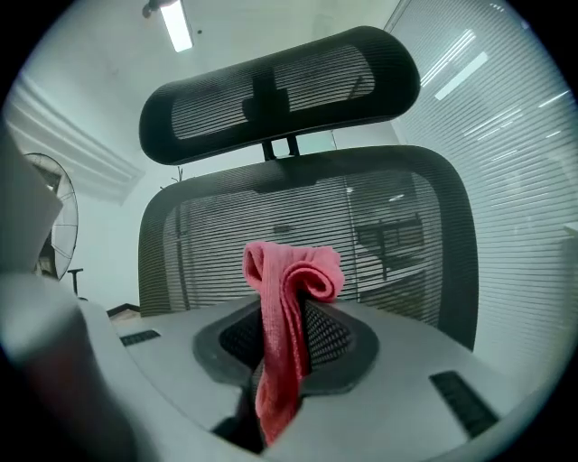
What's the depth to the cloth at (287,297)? 8.8 cm, roughly.
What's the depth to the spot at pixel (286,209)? 16.5 cm, roughly.
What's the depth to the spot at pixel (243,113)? 14.1 cm, roughly.
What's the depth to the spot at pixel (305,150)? 155.5 cm, roughly.
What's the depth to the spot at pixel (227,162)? 145.2 cm, roughly.
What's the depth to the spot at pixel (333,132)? 161.0 cm, roughly.
